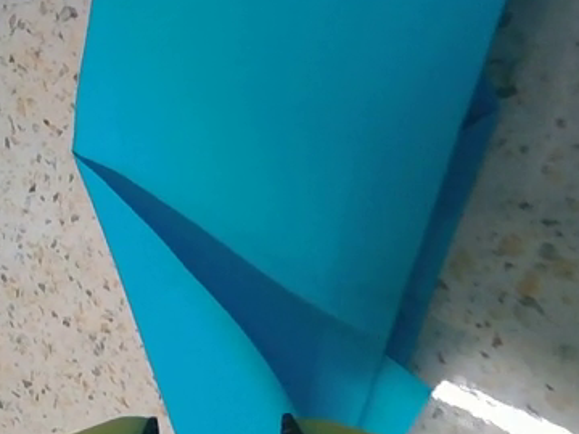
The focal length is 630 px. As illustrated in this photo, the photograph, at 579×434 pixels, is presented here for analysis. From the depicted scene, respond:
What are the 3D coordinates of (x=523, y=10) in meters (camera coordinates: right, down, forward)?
(0.038, -0.034, 0.107)

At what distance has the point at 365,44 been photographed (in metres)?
0.118

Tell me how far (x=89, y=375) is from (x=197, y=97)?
85 mm

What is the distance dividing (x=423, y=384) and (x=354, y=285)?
0.076 ft

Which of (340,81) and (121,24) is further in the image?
(121,24)

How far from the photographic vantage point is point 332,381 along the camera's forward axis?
0.131 metres

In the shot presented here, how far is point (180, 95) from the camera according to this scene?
0.138 metres

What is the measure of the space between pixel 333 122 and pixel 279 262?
3.1 centimetres

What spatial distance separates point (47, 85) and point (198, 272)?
0.065 metres

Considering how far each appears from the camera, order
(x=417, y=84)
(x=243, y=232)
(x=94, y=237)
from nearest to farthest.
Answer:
1. (x=417, y=84)
2. (x=243, y=232)
3. (x=94, y=237)

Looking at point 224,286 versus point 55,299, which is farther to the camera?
point 55,299

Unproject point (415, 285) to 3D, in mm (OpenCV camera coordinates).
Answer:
(23, 13, 123)

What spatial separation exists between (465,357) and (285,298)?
0.037 meters

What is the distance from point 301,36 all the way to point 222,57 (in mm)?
19

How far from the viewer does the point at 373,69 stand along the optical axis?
0.117 meters

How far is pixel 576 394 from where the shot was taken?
114 mm

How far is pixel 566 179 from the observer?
108mm

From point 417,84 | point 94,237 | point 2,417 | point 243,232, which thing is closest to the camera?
point 417,84

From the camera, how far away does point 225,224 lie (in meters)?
0.137

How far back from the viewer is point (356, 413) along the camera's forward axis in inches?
5.11

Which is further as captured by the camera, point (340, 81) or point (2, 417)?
point (2, 417)

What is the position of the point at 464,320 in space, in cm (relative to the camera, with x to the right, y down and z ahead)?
(3.2, 1.9, 12.0)

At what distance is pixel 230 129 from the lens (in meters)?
0.133
